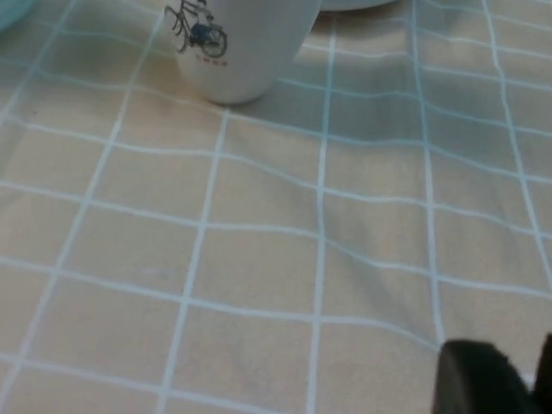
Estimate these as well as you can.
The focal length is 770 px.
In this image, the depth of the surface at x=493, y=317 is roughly 30.3 cm.
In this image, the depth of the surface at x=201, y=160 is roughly 33.7 cm.
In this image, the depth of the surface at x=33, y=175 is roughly 31.2 cm.
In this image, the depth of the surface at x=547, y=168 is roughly 38.2 cm.
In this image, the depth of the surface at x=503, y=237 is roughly 33.9 cm.
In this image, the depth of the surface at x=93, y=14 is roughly 40.6 cm.
